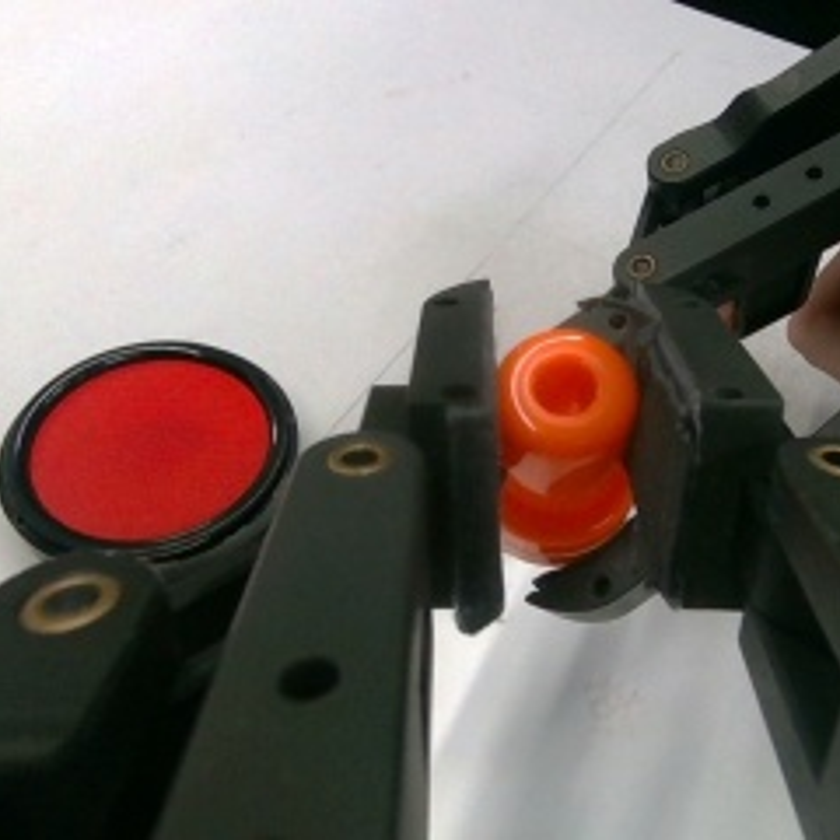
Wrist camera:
From what you can see, is the red disc narrow enough to fit between fingers opened to 3cm? Reply YES or NO.
Answer: NO
Going from the red disc at (155, 442) to the small orange bottle at (565, 379), what are the camera-frame left/right, up/down and forward/back distances? [cm] Roughly is fine.
Answer: right: 9cm, then up: 1cm, then back: 8cm
